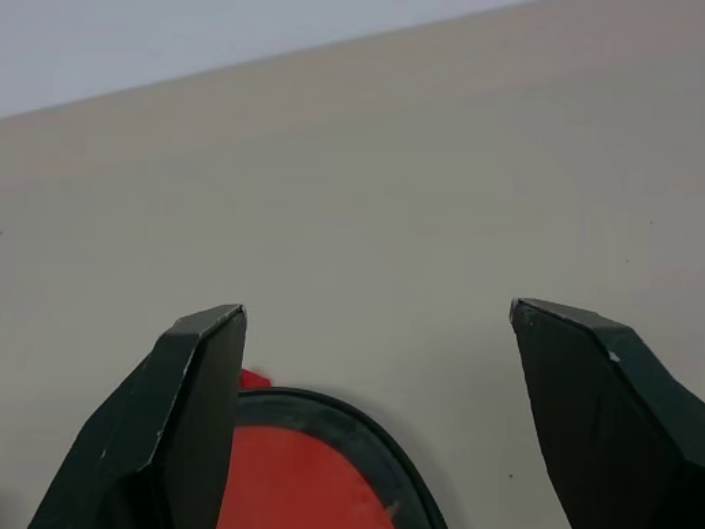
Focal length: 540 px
Between the surface at (369,513) and the surface at (228,324), the one more in the foreground is the surface at (228,324).
The actual distance between the surface at (228,324) and the surface at (394,526) is close to 129 mm.
The camera sees the surface at (353,495) at a depth of 192 mm.
The surface at (353,495) and the surface at (525,305) are 122 mm apart.
Along the camera's viewing axis, the surface at (525,305) is 101 mm out.
Going straight from the surface at (164,464) to the surface at (369,513) covers 146 mm.
The depth of the surface at (164,464) is 59 mm.
